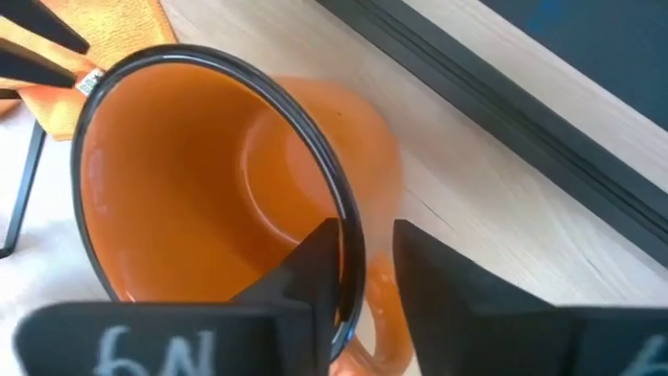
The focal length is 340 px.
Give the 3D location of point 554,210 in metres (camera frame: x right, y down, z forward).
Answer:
(0.096, 0.009, 0.146)

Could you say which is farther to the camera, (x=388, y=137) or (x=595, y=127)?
(x=388, y=137)

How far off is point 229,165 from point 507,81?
13.6 centimetres

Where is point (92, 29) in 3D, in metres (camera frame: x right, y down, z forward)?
(-0.150, -0.099, 0.208)

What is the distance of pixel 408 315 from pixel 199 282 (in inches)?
4.01

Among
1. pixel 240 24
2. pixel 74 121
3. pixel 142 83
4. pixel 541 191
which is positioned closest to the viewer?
pixel 142 83

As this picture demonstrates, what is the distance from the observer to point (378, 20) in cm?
15.2

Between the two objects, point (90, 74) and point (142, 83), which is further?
point (90, 74)

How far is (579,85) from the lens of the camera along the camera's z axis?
129 millimetres

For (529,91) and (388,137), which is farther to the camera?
(388,137)

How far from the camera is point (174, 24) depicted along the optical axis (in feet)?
0.660

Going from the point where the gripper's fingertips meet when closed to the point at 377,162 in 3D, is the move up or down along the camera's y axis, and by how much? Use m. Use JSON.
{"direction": "up", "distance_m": 0.031}

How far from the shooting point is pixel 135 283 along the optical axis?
0.139 meters

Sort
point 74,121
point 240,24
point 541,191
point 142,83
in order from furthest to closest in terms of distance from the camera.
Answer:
1. point 74,121
2. point 240,24
3. point 541,191
4. point 142,83

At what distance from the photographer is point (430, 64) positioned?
0.147 m

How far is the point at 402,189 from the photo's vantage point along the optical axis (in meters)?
0.169

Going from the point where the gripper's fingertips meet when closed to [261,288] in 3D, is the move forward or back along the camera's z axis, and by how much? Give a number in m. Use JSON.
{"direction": "back", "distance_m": 0.047}

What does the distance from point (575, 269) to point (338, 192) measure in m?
0.125

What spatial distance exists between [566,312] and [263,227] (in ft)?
0.540

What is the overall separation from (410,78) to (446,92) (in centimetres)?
1.8

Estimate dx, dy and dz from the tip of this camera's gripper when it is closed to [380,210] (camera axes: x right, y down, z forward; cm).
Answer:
(1.3, -0.7, 6.5)

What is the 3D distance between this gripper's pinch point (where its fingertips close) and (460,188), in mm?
72

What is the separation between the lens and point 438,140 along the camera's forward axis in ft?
0.517

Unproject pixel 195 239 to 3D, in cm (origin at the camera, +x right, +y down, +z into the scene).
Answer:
(-6.6, 2.4, 16.2)

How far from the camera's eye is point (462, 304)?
0.061 metres

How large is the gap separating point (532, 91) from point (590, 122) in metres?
0.024

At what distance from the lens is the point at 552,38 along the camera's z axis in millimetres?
133
